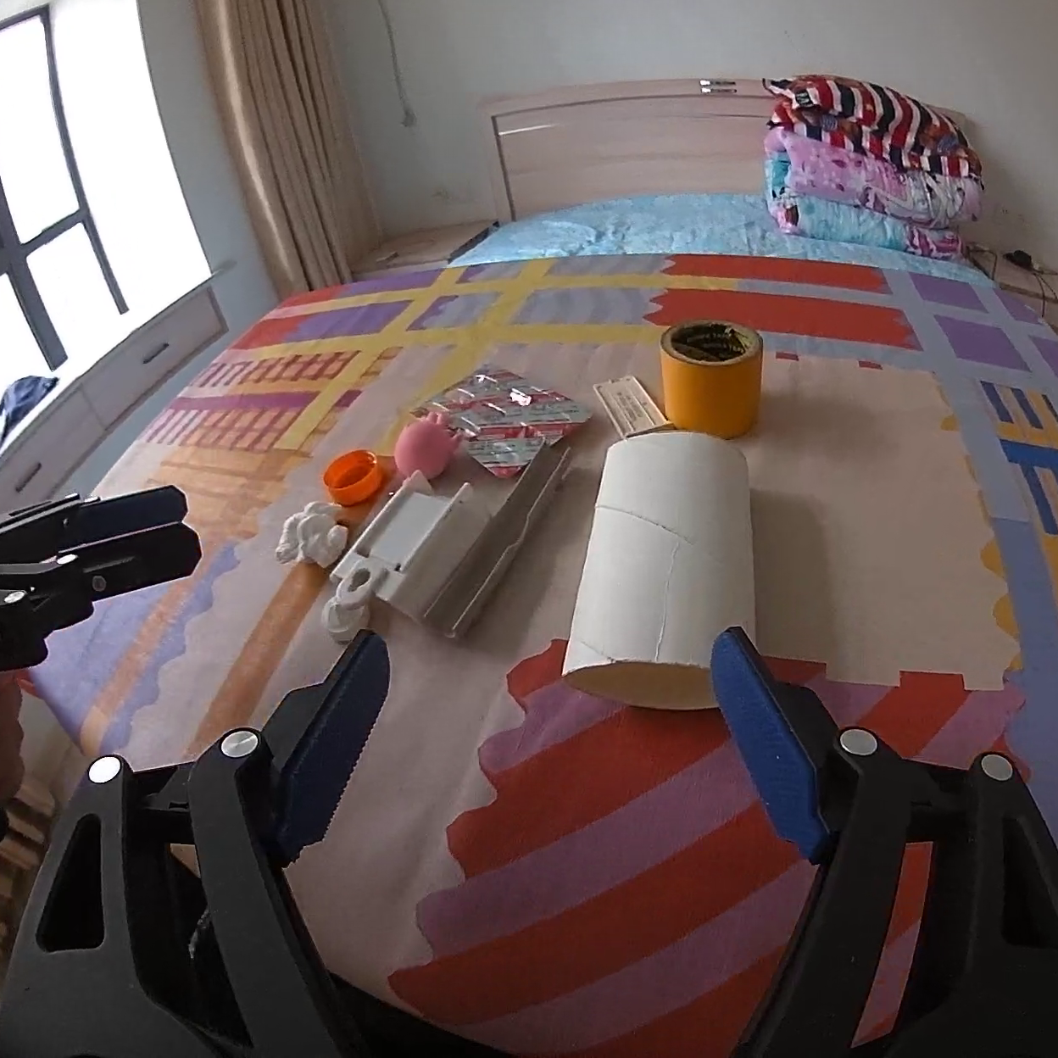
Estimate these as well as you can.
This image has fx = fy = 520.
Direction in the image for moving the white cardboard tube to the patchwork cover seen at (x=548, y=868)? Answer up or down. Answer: Down.
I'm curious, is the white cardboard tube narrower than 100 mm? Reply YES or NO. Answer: YES.
